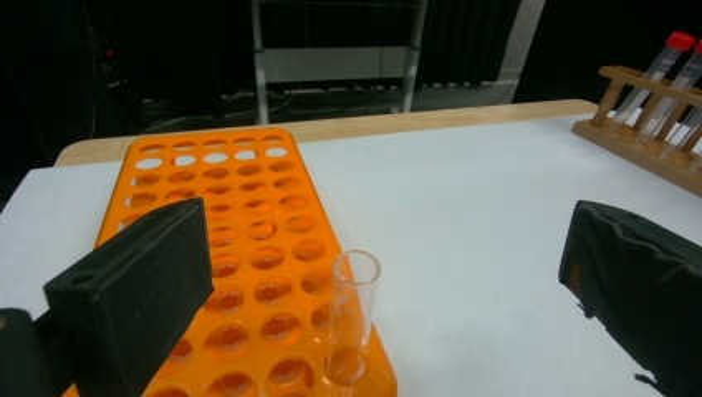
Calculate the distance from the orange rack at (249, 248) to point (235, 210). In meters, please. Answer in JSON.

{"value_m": 0.036}

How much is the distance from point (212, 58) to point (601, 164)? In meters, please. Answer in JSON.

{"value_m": 1.442}

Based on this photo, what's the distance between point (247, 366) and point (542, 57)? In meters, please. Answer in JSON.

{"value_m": 1.575}

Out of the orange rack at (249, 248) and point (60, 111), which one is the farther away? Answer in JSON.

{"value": "point (60, 111)"}

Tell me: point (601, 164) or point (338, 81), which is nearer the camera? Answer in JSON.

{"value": "point (601, 164)"}

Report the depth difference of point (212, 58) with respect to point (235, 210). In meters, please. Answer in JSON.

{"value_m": 1.231}

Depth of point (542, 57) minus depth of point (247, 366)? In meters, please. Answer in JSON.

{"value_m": 1.226}

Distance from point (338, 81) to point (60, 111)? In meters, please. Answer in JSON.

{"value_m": 1.454}

